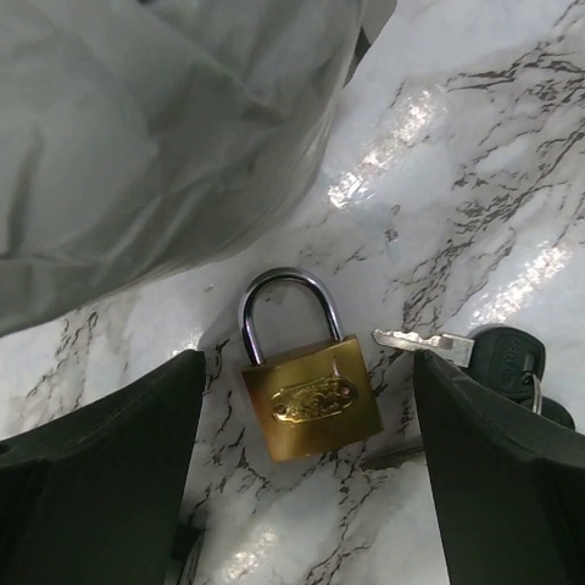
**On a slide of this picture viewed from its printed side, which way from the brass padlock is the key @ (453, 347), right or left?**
Right

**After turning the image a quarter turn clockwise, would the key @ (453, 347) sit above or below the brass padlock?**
Below

